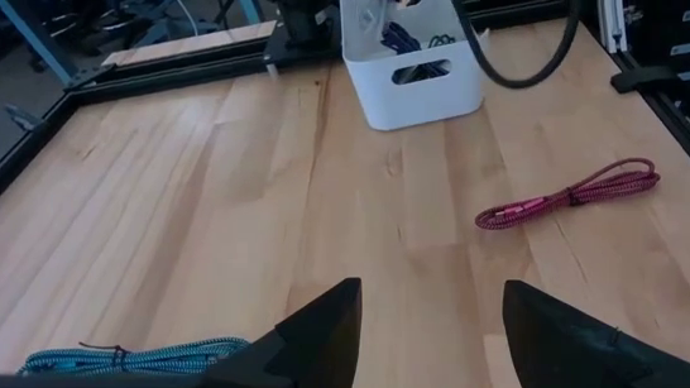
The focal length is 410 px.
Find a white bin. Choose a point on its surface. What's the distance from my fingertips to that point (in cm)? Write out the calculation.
Where the fingertips would meet: pixel (440, 303), depth: about 11.0 cm
White bin: pixel (437, 99), depth: about 41.3 cm
Ahead = object depth - fingertip depth = 41.3 - 11.0 = 30.3 cm
Right of the fingertips: about 2.6 cm
Down from the fingertips: about -15.3 cm
Straight-line distance = sqrt(ahead^2 + right^2 + down^2) = sqrt(30.3^2 + 2.6^2 + (-15.3)^2) = 34.0 cm
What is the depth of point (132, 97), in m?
0.598
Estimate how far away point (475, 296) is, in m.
0.287
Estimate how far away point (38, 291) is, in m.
0.363
